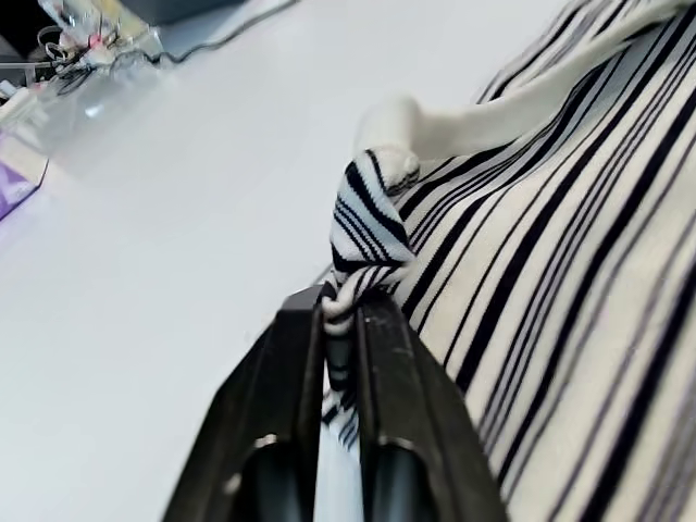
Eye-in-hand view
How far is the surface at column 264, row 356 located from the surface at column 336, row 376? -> ~0.9 inches
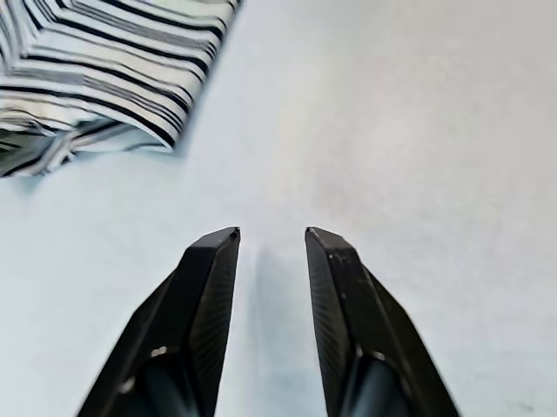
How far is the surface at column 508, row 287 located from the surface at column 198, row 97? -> ~8.0 inches
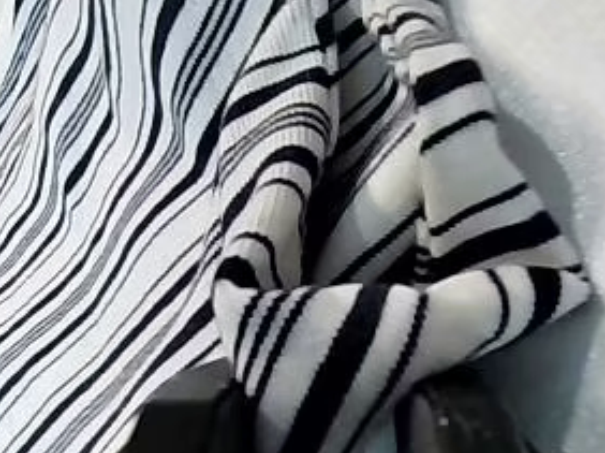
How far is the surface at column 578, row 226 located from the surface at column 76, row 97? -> ~6.5 inches
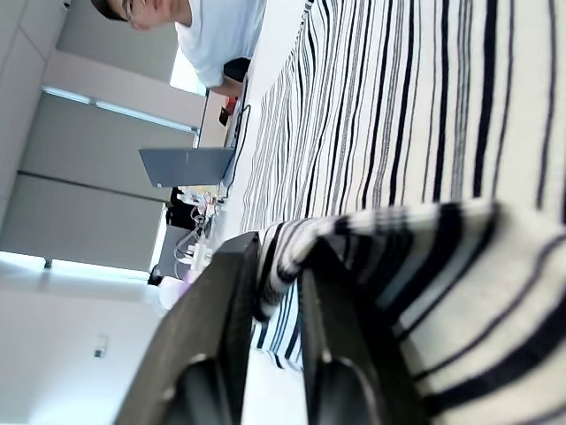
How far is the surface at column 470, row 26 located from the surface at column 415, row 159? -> ~1.9 inches
